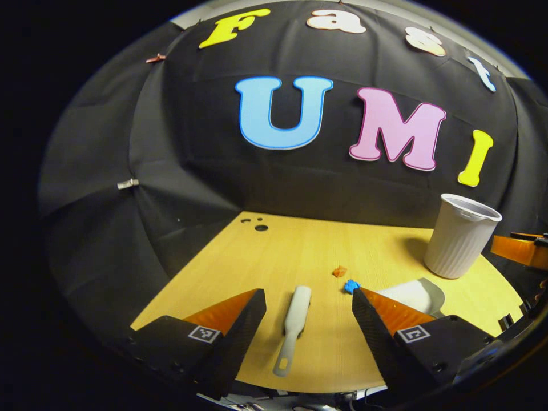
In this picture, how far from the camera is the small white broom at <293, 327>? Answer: Roughly 25.9 centimeters from the viewpoint.
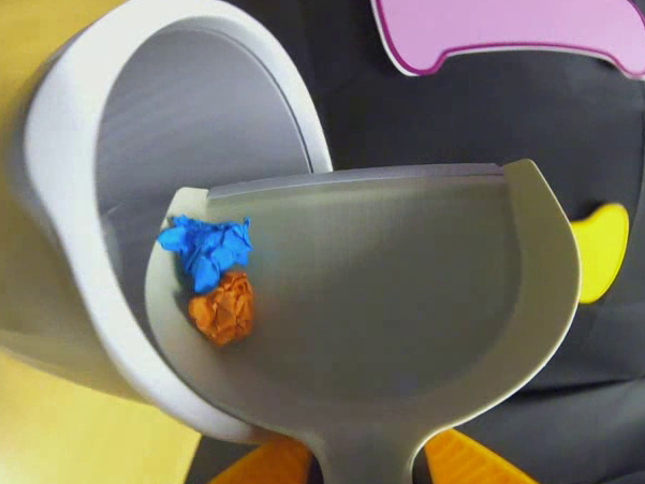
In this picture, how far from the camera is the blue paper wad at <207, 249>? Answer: Roughly 17.1 centimeters from the viewpoint.
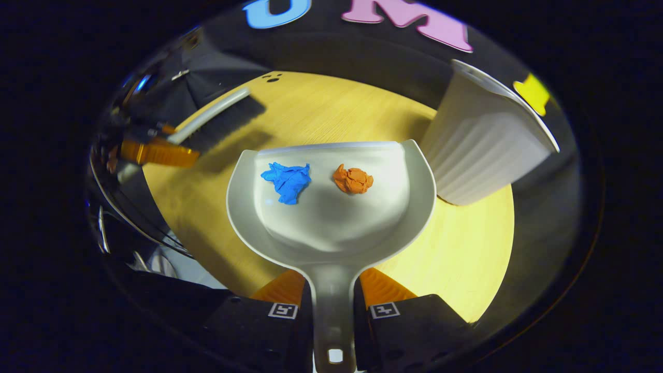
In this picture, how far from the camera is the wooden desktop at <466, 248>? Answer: Roughly 21.2 centimeters from the viewpoint.
